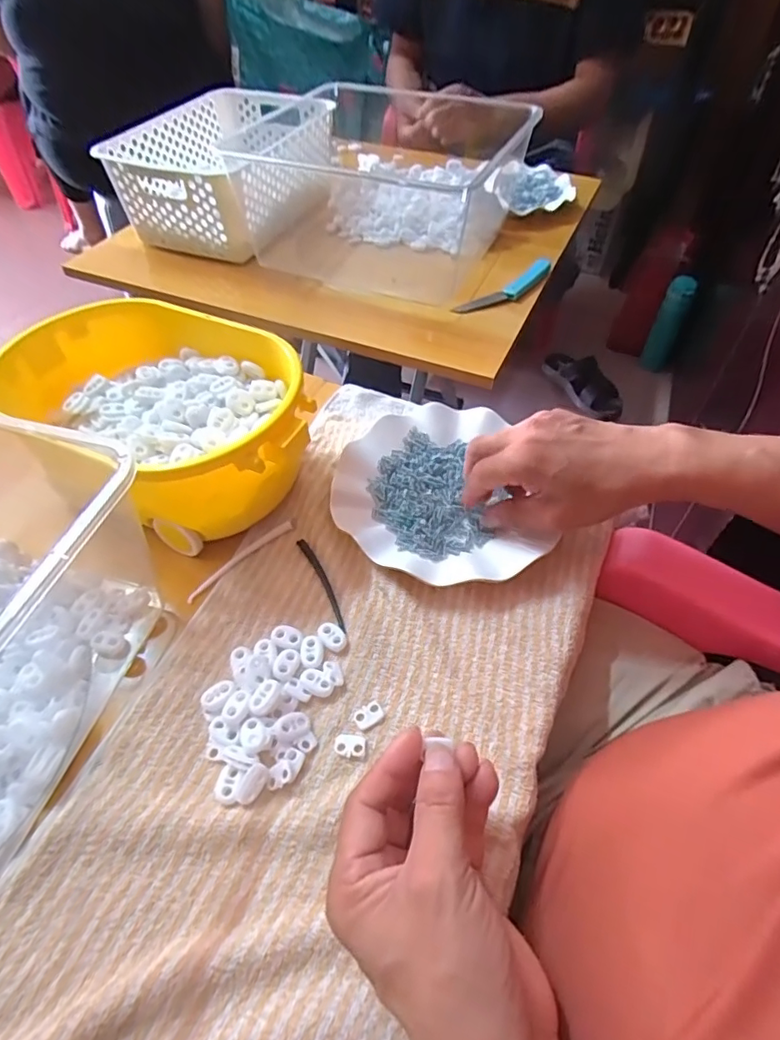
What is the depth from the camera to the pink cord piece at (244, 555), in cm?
41.1
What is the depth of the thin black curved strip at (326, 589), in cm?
39.7
